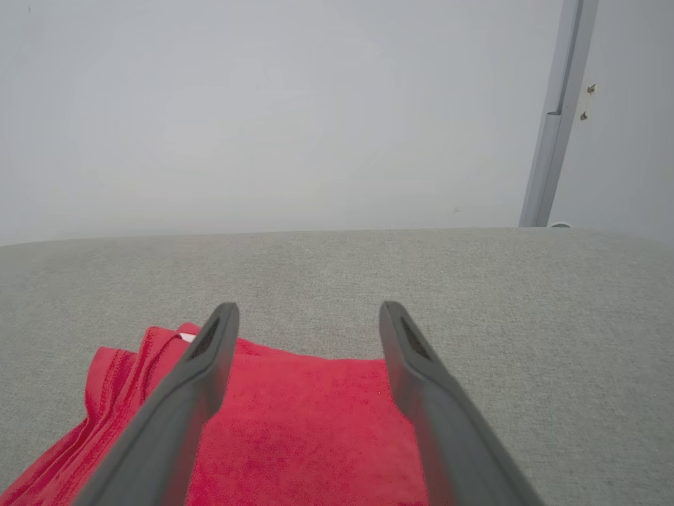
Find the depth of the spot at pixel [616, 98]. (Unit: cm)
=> 53 centimeters
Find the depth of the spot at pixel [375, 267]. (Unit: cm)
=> 36 centimeters
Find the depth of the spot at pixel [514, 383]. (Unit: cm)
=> 24 centimeters
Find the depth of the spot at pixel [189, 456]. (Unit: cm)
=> 7 centimeters
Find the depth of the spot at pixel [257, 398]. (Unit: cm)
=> 20 centimeters
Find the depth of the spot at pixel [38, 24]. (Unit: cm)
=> 49 centimeters
